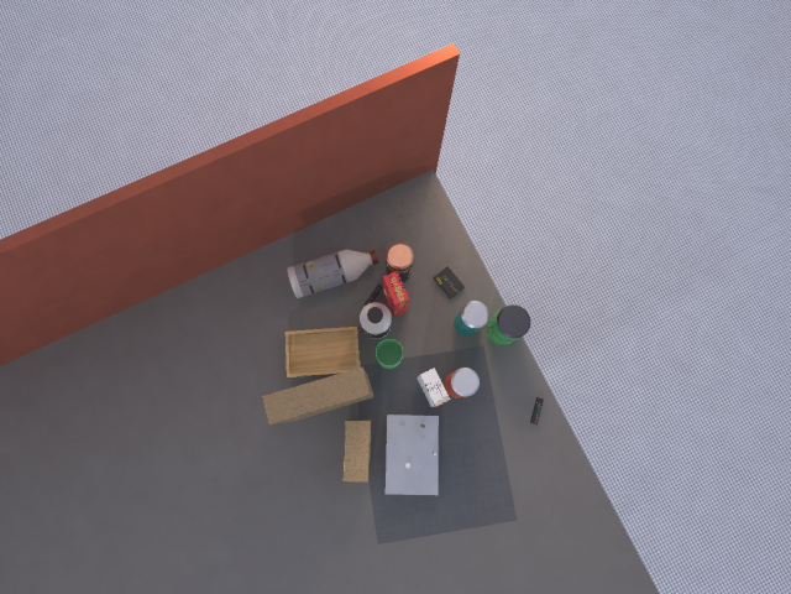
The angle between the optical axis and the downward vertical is 11°.
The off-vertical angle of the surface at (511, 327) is 89°.
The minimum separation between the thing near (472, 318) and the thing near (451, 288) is 37 millimetres.
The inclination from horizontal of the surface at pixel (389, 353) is 1°.
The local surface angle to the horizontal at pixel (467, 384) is 0°.
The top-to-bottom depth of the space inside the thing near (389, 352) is 69 millimetres.
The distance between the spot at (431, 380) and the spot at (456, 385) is 47 millimetres.
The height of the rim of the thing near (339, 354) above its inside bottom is 17 millimetres.
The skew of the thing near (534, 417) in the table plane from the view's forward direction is 14°.
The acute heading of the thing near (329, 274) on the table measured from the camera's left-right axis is 18°.
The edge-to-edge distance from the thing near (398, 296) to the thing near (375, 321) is 9 millimetres.
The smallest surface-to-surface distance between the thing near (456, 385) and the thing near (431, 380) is 12 millimetres.
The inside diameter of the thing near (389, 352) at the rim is 52 millimetres.
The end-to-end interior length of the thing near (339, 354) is 138 millimetres.
